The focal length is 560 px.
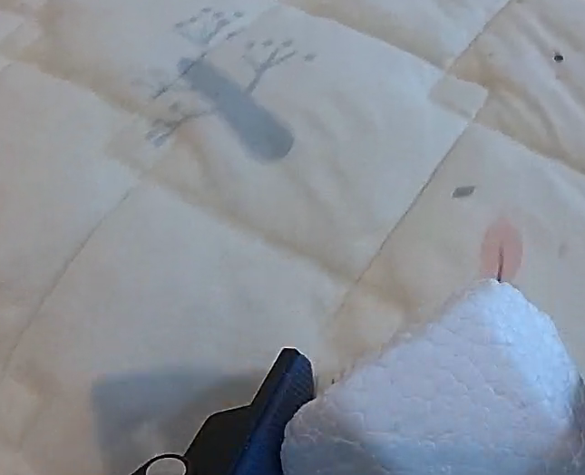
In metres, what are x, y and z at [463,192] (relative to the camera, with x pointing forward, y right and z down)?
(0.149, 0.047, -0.012)

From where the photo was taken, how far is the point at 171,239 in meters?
0.140

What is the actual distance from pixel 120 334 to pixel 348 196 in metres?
0.069

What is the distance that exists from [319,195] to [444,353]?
0.066 metres

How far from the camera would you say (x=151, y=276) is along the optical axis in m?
0.136

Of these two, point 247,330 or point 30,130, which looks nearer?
point 247,330

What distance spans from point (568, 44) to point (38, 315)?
0.186m

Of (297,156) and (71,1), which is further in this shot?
(71,1)

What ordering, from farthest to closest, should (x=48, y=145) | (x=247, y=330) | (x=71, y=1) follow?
(x=71, y=1)
(x=48, y=145)
(x=247, y=330)

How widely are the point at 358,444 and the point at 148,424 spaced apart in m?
0.058

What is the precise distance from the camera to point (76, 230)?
141 mm

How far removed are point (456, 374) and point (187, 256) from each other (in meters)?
0.074

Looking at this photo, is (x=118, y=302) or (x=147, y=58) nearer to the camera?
(x=118, y=302)

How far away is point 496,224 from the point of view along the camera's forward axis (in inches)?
5.73

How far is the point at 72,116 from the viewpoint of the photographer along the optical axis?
157 millimetres

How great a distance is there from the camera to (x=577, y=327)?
0.134 m

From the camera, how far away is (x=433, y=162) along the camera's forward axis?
15.3 centimetres

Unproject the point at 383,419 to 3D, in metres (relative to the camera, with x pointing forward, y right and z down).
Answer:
(0.087, 0.014, 0.030)

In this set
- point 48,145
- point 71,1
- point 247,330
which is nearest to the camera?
point 247,330

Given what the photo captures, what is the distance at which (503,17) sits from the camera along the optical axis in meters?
0.175

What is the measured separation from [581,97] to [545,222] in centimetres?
5.1

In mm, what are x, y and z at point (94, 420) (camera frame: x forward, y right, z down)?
(122, -49, 42)

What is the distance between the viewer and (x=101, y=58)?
166 millimetres
